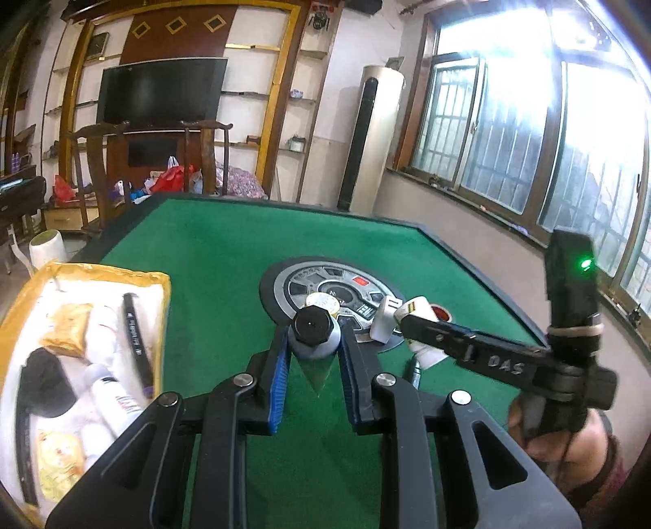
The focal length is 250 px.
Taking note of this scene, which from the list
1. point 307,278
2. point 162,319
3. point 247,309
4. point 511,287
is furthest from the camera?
point 511,287

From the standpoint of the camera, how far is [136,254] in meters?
0.341

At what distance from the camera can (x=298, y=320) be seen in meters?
0.101

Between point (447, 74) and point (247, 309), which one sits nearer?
point (247, 309)

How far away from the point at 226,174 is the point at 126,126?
948 millimetres

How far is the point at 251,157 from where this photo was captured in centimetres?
203.7

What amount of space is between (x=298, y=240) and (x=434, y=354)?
0.386 metres

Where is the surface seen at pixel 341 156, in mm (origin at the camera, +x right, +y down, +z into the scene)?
(267, -1045, 2174)

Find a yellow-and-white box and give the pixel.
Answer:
[81,366]

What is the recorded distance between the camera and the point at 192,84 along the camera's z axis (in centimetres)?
146.0

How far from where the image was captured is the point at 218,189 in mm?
1615

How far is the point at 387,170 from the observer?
2045 mm

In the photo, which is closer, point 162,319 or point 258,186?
point 162,319

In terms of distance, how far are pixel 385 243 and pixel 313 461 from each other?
1.732 ft

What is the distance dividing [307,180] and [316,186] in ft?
0.345

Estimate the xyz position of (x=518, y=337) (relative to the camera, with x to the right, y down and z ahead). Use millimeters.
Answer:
(390, 132, 344)

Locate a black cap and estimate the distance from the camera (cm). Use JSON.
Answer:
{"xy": [313, 332], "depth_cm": 9.8}

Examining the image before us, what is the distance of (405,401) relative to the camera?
0.211 feet

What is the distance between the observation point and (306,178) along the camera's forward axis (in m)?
2.202
